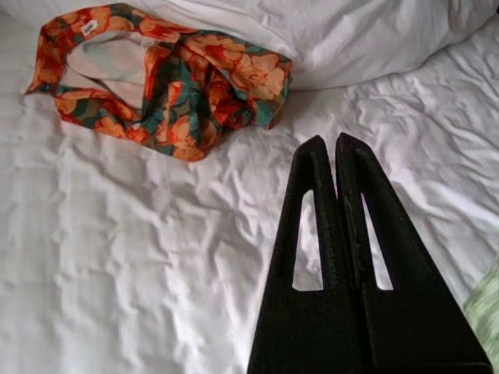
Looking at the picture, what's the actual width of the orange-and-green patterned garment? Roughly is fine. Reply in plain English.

Close to 20 cm.

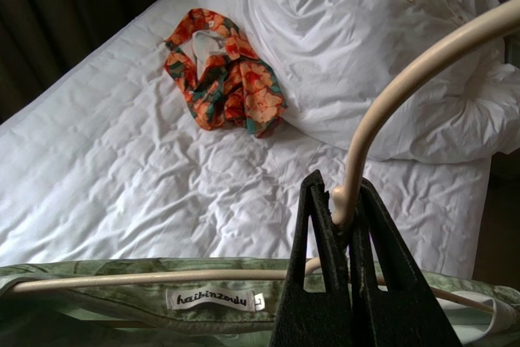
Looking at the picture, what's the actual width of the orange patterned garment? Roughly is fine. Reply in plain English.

Close to 23 cm.

